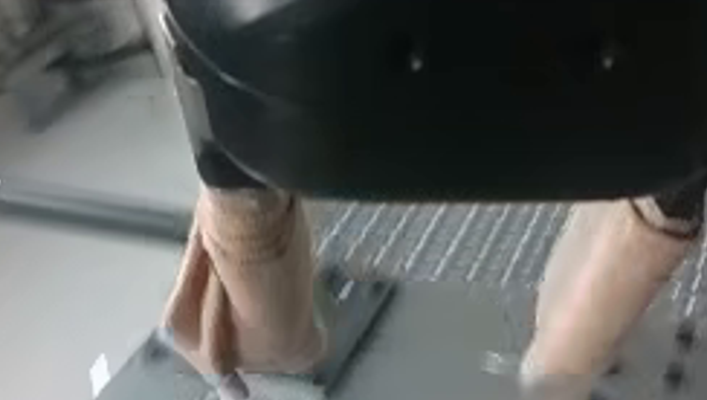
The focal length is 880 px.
<question>Of pixel (27,50) and pixel (186,369), which has the smaller depth?</question>
<answer>pixel (186,369)</answer>
<question>Of pixel (24,244) and pixel (404,349), which has the smaller depth?</question>
<answer>pixel (404,349)</answer>
<question>Of pixel (166,120) and pixel (44,366), which has the smaller depth?</question>
<answer>pixel (44,366)</answer>
